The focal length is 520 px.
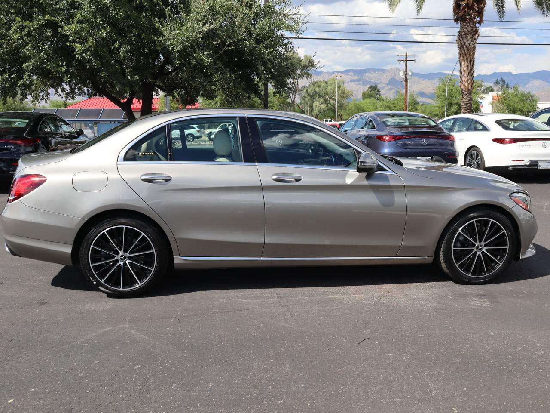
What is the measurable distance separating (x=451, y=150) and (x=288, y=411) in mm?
9016

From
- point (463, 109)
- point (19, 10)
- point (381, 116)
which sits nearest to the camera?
point (381, 116)

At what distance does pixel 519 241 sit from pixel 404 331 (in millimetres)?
1769

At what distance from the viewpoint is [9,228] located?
14.5 feet

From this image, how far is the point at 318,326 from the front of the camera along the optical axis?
3.84m

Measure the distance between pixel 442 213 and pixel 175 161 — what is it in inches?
93.6

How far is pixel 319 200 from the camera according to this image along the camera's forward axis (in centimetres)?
443

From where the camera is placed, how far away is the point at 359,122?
12320 millimetres

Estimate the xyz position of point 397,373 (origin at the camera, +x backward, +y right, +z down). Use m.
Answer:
(-3.15, 0.74, 1.01)

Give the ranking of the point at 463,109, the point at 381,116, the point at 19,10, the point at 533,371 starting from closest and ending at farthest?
the point at 533,371 → the point at 381,116 → the point at 19,10 → the point at 463,109

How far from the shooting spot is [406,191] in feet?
15.0

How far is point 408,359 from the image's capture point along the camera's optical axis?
3.32 metres

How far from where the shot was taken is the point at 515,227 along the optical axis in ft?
15.7

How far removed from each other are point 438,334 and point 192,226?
2099 millimetres

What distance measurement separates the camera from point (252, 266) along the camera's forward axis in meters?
4.54

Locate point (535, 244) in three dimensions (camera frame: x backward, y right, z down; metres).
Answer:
(-6.27, 3.14, 0.45)

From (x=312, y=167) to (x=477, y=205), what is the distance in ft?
5.05

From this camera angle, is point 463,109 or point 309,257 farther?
point 463,109

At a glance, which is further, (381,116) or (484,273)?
(381,116)

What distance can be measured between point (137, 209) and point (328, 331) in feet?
6.00

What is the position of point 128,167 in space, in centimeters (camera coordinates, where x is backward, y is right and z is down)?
(-436, -123, -33)

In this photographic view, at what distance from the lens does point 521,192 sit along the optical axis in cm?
486
